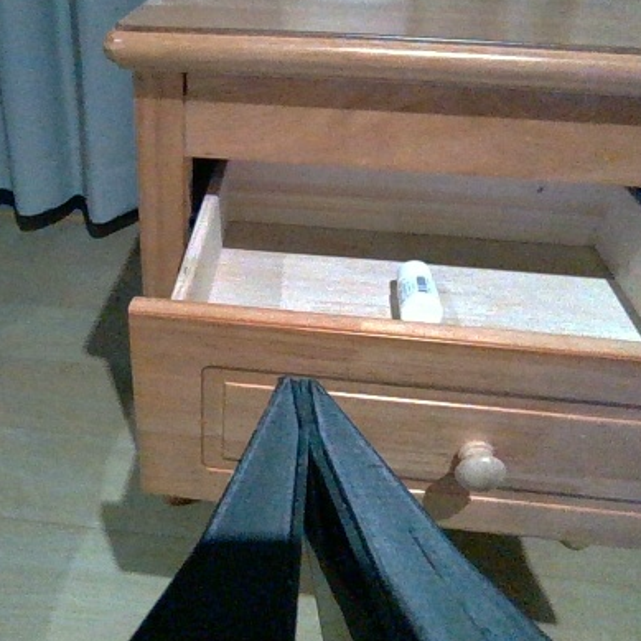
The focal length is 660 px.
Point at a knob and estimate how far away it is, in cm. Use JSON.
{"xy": [481, 470], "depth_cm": 32.8}
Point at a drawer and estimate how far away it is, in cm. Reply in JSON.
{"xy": [590, 353], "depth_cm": 30.6}
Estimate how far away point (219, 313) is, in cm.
32.2
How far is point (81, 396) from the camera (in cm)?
82.0
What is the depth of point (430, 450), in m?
0.348
